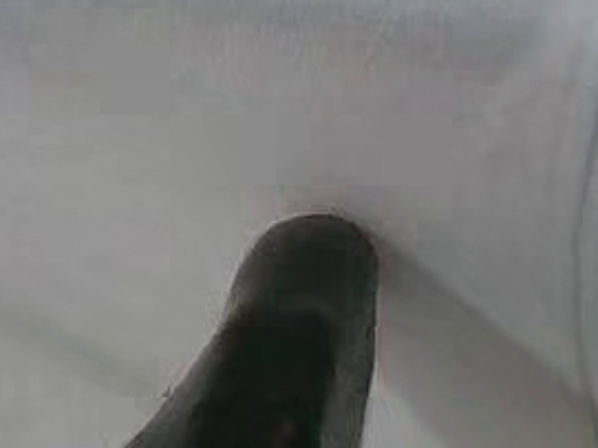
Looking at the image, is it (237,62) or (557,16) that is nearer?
(557,16)

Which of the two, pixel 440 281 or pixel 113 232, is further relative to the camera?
pixel 113 232

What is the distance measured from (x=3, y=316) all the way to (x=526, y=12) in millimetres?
93

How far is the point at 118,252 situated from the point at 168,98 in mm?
26

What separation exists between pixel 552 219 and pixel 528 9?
0.060 feet

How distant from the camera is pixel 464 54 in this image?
7.9 centimetres

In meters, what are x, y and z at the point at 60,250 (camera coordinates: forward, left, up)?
(0.122, 0.030, -0.003)

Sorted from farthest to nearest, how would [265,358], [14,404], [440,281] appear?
[14,404] → [440,281] → [265,358]

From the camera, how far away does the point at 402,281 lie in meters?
0.094

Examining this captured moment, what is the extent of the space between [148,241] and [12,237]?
2.2 cm

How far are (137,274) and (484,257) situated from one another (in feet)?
0.164

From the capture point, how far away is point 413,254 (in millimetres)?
91

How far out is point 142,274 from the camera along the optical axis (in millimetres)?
118

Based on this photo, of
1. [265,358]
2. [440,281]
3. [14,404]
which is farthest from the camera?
[14,404]

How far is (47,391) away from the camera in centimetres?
14.2

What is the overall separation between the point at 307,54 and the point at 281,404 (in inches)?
1.48

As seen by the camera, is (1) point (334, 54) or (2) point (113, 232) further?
(2) point (113, 232)

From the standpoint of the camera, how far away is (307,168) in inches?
3.73

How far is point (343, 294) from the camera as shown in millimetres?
74

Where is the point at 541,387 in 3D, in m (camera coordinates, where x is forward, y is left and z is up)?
(0.090, -0.025, -0.017)

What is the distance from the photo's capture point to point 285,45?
0.295ft

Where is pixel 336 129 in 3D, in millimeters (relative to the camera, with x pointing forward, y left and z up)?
(90, -4, 9)

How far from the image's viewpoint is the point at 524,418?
0.314 feet
